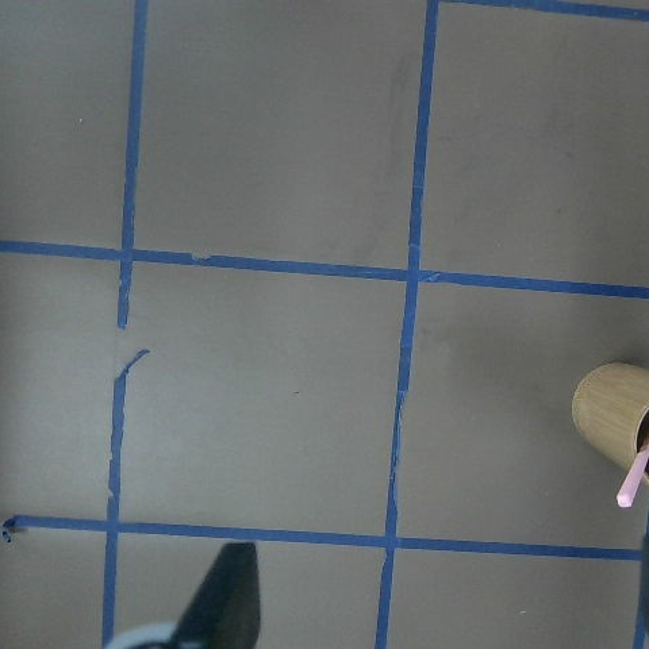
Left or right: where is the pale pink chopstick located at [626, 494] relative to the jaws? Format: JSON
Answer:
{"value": "right"}
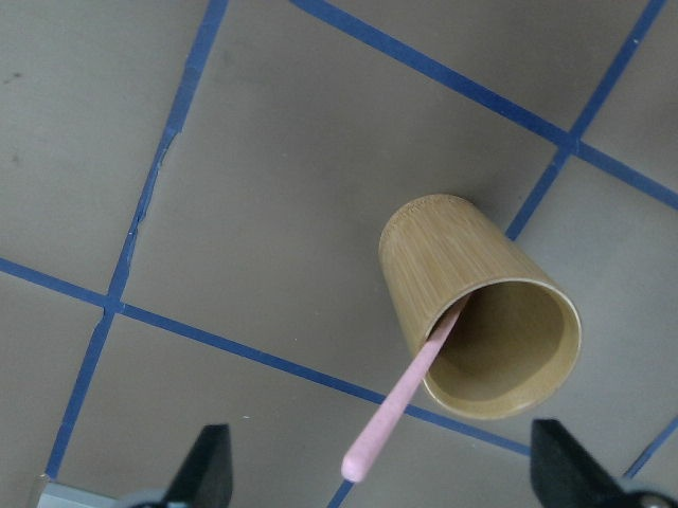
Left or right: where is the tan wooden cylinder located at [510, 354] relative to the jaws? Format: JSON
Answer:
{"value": "right"}
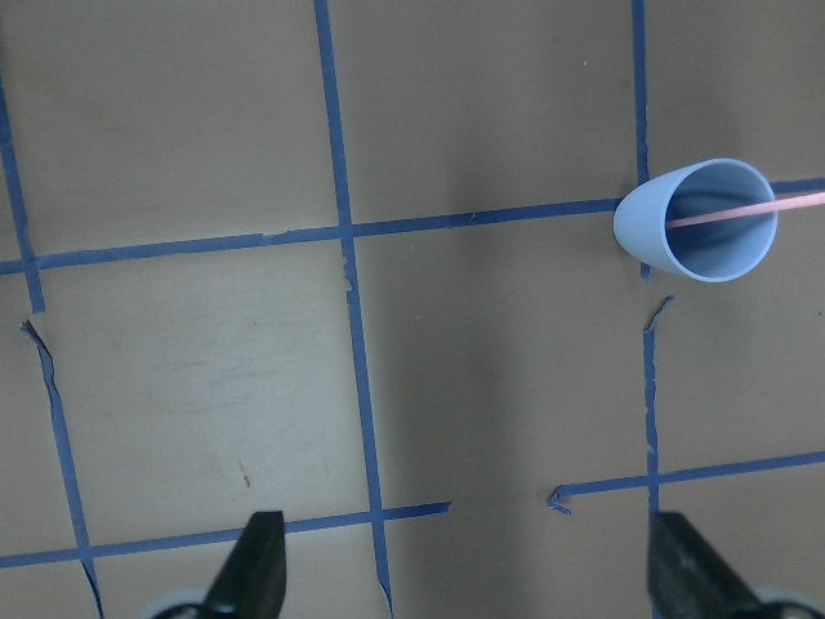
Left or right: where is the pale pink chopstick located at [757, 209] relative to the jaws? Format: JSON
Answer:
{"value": "right"}
